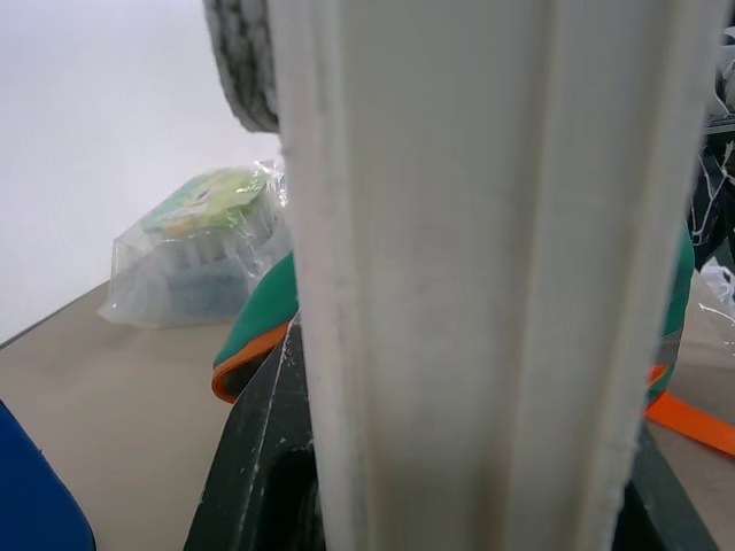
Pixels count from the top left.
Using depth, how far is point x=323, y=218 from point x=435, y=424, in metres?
0.031
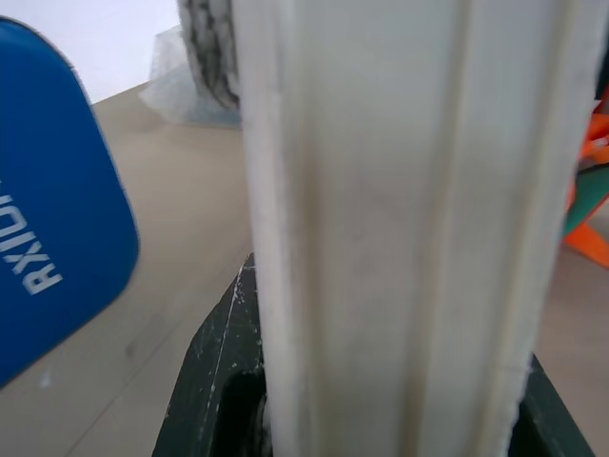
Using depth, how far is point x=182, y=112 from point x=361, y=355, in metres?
0.488
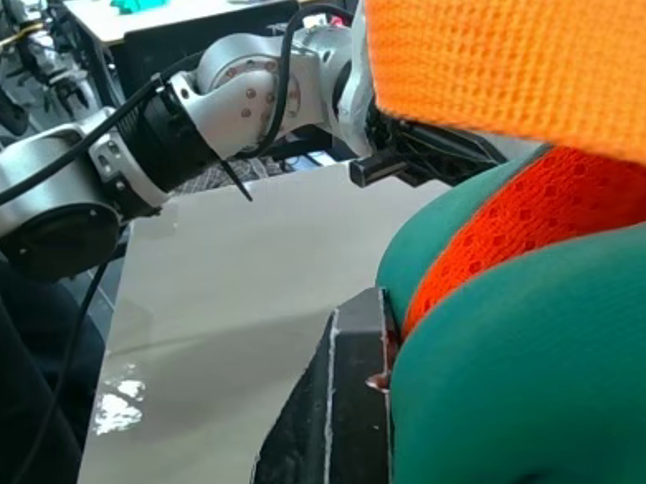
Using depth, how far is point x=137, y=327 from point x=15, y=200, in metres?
0.189
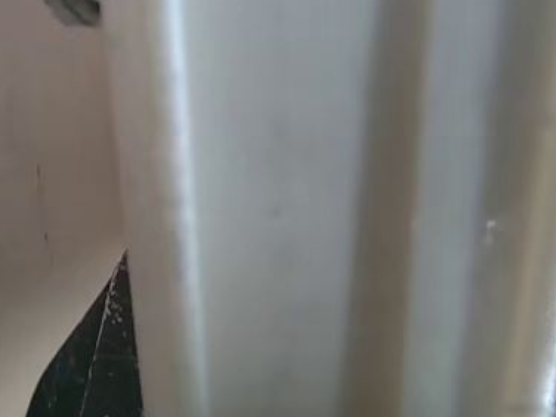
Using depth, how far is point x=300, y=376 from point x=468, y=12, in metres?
0.038
